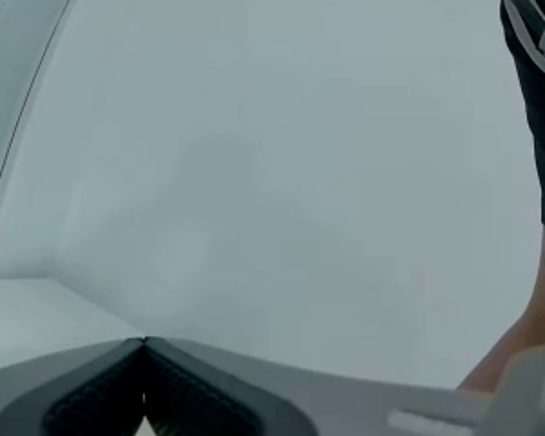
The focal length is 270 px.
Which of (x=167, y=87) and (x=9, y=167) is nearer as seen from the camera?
(x=9, y=167)

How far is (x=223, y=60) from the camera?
29.90 inches

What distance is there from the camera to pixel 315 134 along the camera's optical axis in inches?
29.31

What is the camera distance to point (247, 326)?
72.4 centimetres

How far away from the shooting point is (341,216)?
734 millimetres

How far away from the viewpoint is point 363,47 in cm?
75.4

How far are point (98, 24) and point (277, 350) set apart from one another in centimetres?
114.8

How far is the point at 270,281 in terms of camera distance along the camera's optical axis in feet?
2.389

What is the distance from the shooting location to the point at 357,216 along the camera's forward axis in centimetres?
73.4

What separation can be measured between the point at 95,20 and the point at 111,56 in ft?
0.509

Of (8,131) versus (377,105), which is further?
(377,105)

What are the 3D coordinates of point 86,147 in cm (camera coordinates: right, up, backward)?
(-61.1, 25.0, -75.5)

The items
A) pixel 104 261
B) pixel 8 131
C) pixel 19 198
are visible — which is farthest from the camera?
pixel 104 261

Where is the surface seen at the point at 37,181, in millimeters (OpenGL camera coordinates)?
(-685, 111, -601)

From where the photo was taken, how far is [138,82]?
76.1 centimetres

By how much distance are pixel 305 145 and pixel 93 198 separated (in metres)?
0.666

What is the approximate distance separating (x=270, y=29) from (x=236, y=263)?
27.28 inches

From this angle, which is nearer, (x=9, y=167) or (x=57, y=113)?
(x=9, y=167)

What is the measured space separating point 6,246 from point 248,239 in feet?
2.362

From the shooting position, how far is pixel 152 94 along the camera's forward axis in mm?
758

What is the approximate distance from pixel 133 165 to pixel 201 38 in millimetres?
470

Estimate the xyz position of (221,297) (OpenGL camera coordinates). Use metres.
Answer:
(-0.126, -0.216, -0.727)

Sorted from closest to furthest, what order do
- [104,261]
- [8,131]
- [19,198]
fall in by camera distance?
[8,131]
[19,198]
[104,261]
